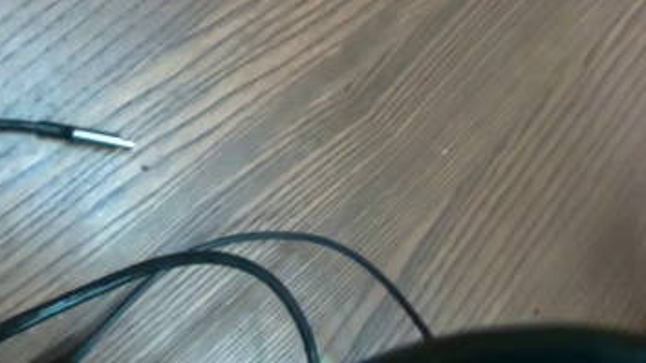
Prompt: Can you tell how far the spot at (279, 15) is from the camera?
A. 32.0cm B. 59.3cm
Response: A.

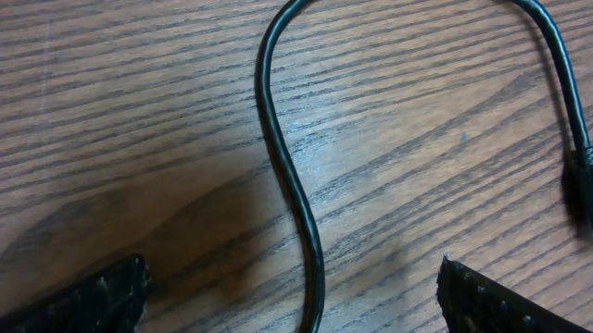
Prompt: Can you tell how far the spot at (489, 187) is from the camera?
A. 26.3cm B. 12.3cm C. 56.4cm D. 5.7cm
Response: B.

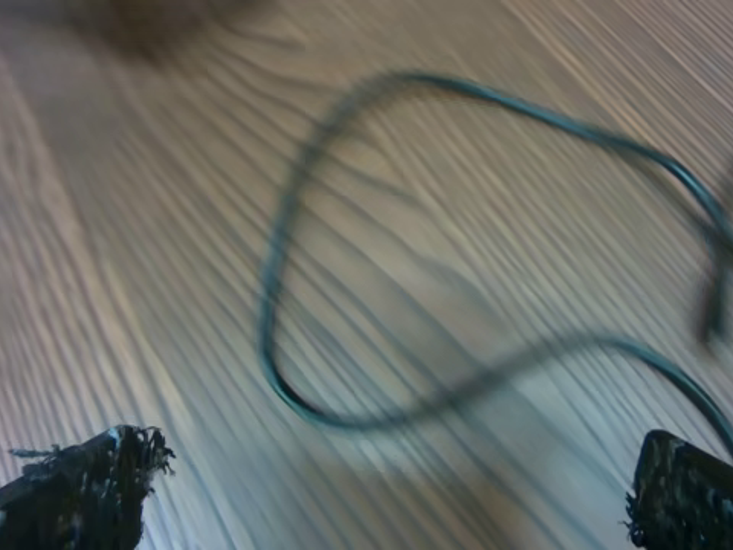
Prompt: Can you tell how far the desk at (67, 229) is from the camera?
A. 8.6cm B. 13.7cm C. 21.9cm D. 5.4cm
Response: C.

